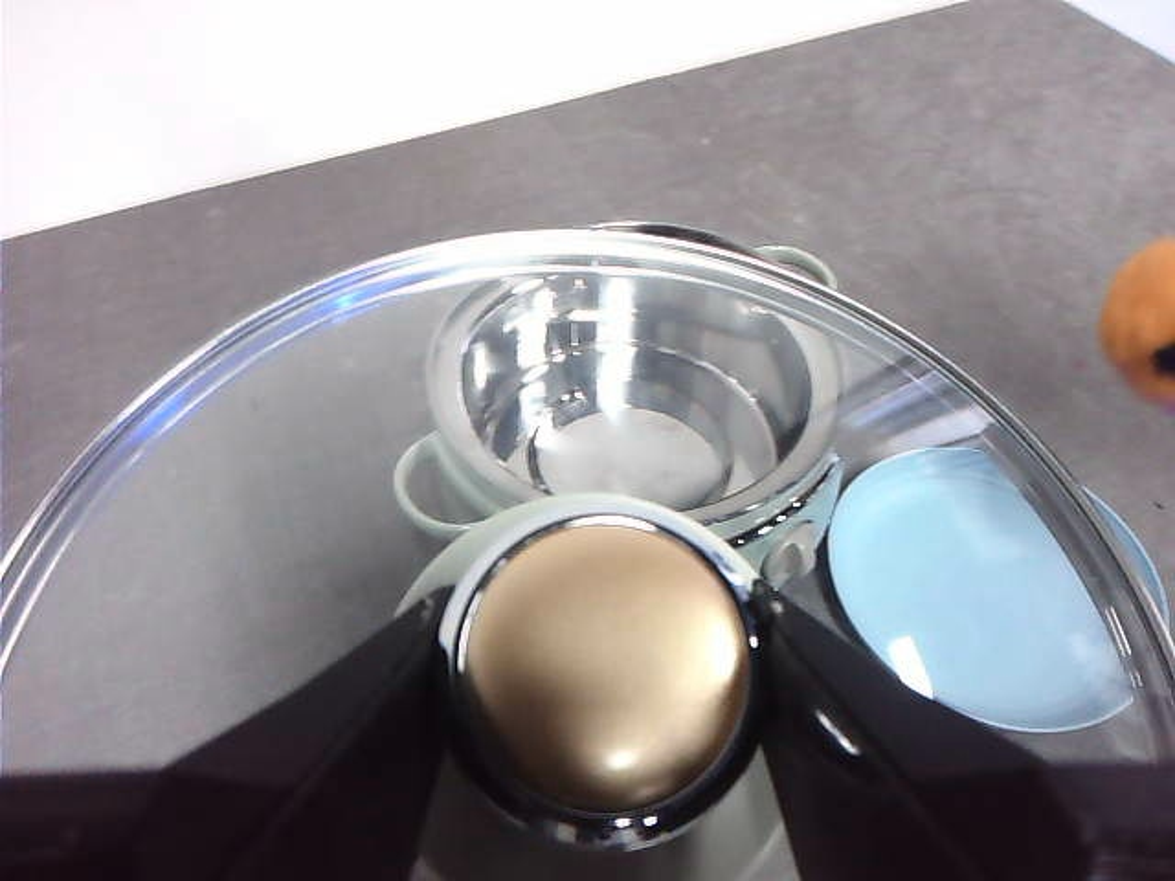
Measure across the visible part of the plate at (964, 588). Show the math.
Actual size ~ 18.8 cm
Edges: (875, 466), (1052, 731)
Apparent size = sqrt((1052 - 875)**2 + (731 - 466)**2) = 319 px
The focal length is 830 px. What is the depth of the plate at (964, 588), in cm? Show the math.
Distance from the camera = focal length * actual size / apparent size = 830 * 18.8 / 319 = 48.9 cm
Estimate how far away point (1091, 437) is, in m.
0.61
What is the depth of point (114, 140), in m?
0.72
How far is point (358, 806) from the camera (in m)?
0.09
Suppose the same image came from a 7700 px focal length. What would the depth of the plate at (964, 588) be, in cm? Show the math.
Distance from the camera = focal length * actual size / apparent size = 7700 * 18.8 / 319 = 453.8 cm
